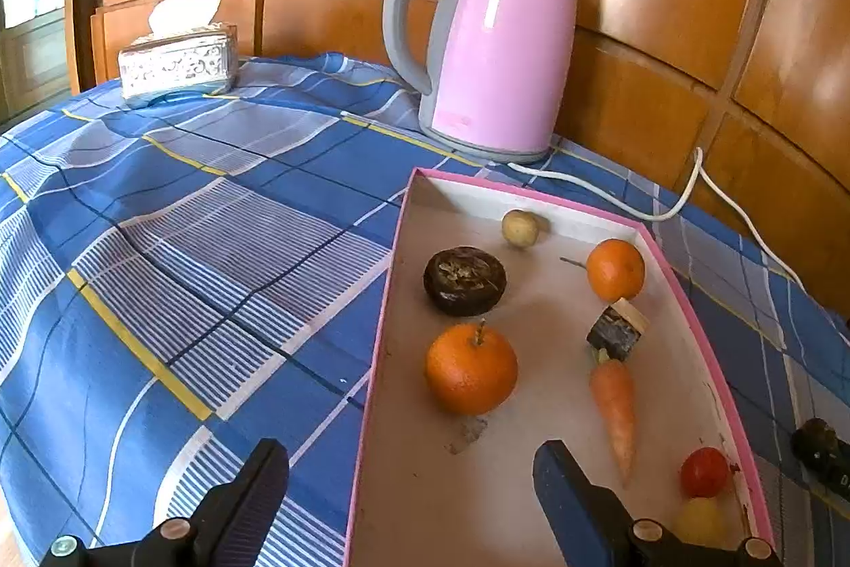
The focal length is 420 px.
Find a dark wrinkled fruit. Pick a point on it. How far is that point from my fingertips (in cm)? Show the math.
Where the fingertips would meet: at (408, 440), depth ≈ 13.1 cm
Dark wrinkled fruit: at (465, 280), depth ≈ 21.3 cm
Forward = object depth - fingertip depth = 21.3 - 13.1 = 8.2 cm
Right of the fingertips ≈ 2.9 cm
Down from the fingertips ≈ -6.1 cm
Distance = √(forward² + right² + down²) = √(8.2² + 2.9² + (-6.1)²) = 10.6 cm
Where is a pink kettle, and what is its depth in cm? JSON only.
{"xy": [490, 43], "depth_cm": 30.2}
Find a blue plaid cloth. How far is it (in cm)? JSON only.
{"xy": [196, 240], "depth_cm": 24.5}
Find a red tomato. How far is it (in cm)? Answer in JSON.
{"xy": [704, 473], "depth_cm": 15.3}
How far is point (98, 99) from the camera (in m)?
0.468
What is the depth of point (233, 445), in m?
0.157
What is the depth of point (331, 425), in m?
0.170
